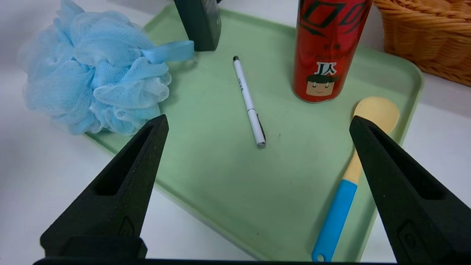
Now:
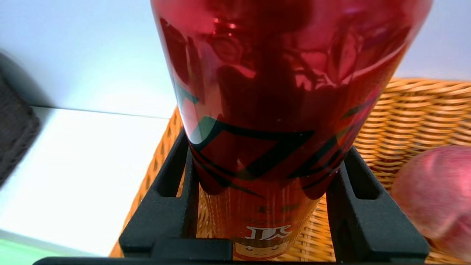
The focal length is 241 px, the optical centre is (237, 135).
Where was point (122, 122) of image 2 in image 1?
out of view
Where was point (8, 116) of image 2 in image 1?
out of view
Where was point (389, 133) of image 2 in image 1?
out of view
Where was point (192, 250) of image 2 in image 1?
on the gripper
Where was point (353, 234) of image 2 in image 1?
on the gripper
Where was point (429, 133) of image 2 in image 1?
out of view
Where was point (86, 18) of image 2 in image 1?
out of view
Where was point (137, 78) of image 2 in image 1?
out of view
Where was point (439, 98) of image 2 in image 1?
out of view
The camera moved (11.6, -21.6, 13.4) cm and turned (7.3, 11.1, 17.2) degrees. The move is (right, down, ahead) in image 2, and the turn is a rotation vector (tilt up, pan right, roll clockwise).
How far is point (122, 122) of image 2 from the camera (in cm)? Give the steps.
In image 1: out of view, so can't triangulate
Depth ≈ 33.3 cm
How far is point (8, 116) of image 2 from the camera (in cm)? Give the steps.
In image 1: out of view, so can't triangulate
Depth ≈ 26.7 cm
